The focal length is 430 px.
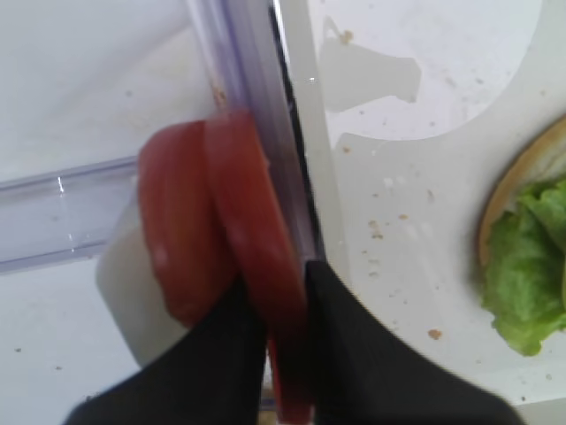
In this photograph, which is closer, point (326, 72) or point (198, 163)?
point (198, 163)

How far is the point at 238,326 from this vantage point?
0.271ft

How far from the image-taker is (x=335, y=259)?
16.6 centimetres

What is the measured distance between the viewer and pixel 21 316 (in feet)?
0.588

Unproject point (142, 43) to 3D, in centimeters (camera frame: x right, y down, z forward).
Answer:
(-4.1, -4.3, 12.6)

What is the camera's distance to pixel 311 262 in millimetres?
115

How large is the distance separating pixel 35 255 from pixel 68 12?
0.091m

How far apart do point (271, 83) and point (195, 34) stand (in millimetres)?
26

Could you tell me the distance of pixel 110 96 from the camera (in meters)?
0.134

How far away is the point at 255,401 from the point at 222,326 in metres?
0.020

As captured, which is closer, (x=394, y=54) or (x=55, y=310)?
(x=394, y=54)

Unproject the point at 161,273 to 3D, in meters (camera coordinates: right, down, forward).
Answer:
(-0.025, 0.017, 0.089)

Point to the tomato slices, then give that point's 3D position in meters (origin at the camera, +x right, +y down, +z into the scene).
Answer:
(252, 256), at (-0.006, 0.013, 0.087)

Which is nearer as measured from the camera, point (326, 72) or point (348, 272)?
point (326, 72)

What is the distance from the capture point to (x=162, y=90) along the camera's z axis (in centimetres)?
13.3

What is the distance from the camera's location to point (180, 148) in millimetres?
94

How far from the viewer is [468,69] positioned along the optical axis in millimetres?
131
